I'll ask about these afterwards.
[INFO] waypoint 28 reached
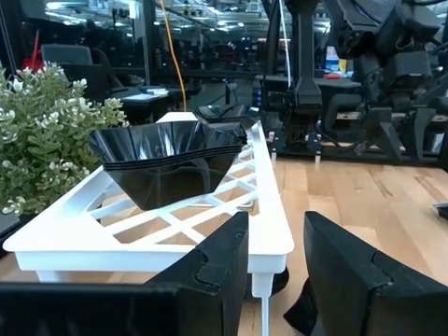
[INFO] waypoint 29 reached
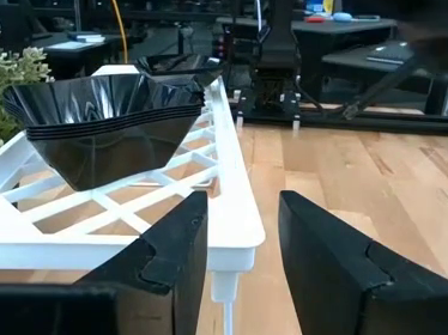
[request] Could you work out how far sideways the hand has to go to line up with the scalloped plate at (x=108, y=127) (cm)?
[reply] left: 5.6 cm
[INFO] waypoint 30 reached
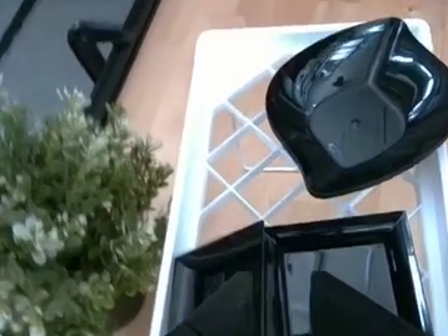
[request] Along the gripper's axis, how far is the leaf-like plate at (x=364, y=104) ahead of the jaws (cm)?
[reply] 10.0 cm
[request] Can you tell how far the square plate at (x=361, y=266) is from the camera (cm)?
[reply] 16.9 cm
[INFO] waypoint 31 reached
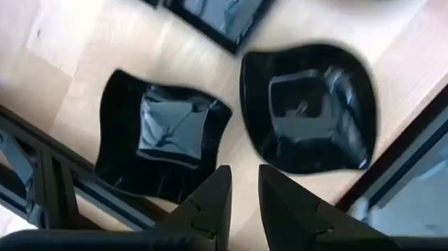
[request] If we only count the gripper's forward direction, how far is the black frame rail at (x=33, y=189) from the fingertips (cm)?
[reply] 6.6 cm
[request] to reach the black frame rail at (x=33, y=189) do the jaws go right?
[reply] nope
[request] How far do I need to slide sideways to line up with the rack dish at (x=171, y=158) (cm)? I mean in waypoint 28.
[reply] left: 5.6 cm
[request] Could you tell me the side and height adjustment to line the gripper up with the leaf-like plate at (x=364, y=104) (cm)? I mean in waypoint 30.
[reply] right: 4.5 cm, up: 4.2 cm
